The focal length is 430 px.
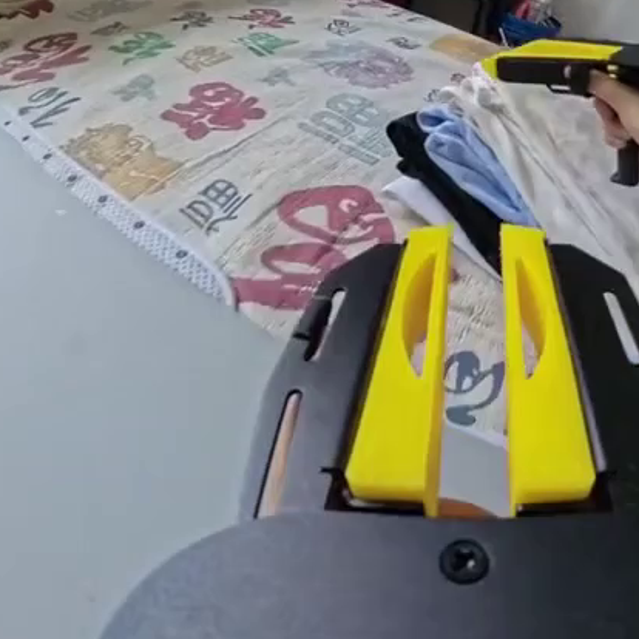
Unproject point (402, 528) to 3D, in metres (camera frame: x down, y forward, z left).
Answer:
(0.030, 0.058, -0.010)

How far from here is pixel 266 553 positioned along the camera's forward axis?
60 mm

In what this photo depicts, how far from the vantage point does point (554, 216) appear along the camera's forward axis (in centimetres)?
36.7

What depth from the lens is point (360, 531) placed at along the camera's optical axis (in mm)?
59

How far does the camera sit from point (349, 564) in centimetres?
5.6

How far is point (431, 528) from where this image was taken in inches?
2.24

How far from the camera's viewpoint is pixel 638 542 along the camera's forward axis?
0.146ft

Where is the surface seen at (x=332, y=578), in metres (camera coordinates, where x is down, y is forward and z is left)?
(0.035, 0.056, 0.001)

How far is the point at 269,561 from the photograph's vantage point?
5.9 centimetres

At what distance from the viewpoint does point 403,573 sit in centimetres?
5.3

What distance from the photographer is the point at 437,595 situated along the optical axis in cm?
5.0

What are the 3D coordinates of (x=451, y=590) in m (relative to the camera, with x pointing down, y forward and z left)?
(0.036, 0.050, -0.014)
